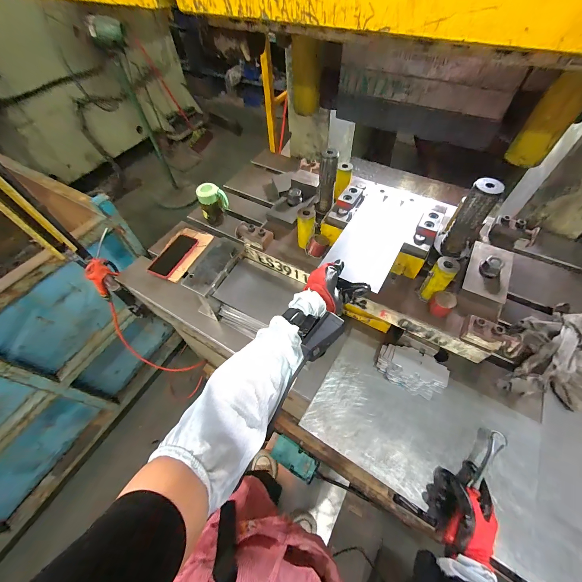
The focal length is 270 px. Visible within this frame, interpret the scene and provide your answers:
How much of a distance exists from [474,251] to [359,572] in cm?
125.1

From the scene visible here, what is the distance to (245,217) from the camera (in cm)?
98.5

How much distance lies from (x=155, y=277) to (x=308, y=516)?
1093 mm

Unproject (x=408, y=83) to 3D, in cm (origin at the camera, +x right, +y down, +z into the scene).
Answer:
(15.5, -27.4, 35.4)

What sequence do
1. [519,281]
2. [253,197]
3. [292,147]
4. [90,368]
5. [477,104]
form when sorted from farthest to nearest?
[90,368] → [292,147] → [253,197] → [519,281] → [477,104]

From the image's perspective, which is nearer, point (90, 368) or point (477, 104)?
point (477, 104)

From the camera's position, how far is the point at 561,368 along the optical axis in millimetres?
543

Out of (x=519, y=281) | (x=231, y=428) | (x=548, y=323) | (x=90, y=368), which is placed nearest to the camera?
(x=231, y=428)

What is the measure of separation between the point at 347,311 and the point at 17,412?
1.26 metres

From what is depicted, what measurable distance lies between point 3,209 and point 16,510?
1.42 metres

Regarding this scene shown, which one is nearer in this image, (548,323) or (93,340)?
(548,323)

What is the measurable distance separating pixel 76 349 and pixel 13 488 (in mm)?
693

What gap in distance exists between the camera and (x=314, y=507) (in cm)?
114.4

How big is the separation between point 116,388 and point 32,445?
35.9 centimetres

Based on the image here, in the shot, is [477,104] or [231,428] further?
[477,104]

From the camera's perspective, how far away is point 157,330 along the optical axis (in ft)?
4.93

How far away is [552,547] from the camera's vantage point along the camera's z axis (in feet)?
1.46

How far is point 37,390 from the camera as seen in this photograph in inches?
40.97

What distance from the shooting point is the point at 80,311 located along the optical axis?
3.451 feet

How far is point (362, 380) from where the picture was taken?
0.60 metres

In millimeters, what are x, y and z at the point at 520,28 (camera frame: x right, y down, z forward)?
(112, -128, 131)

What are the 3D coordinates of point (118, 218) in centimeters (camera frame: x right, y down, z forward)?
(-63.6, -26.7, 99.1)

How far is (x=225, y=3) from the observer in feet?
0.63
